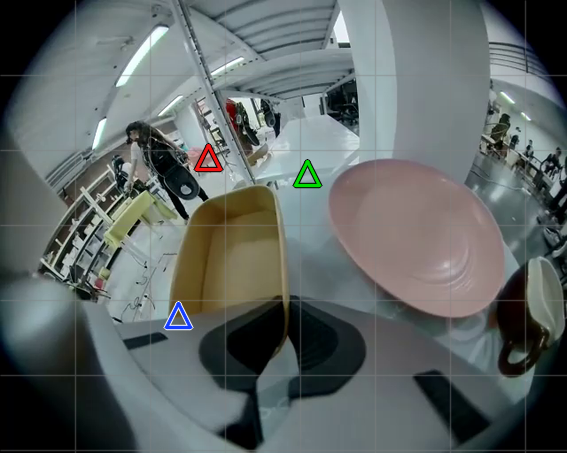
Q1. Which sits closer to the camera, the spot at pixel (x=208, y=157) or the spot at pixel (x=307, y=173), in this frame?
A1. Closer: the spot at pixel (x=307, y=173)

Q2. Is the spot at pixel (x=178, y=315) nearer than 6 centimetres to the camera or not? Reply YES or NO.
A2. NO

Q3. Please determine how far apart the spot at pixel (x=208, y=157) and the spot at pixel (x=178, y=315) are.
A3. That's roughly 414.2 centimetres.

